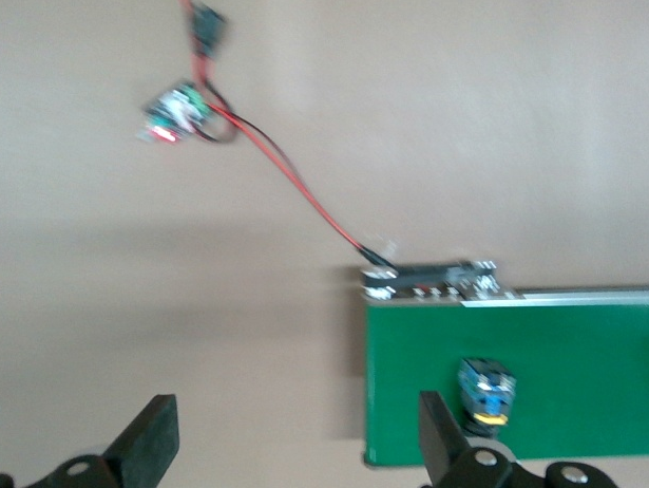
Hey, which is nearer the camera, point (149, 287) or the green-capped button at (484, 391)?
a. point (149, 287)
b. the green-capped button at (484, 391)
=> b
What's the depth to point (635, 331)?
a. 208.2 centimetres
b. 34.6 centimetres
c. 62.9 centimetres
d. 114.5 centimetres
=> b
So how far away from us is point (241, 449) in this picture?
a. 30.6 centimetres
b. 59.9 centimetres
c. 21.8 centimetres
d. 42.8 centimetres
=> d
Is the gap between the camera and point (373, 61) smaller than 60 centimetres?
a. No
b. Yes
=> b
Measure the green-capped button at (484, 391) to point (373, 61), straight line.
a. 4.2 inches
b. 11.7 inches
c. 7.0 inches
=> b
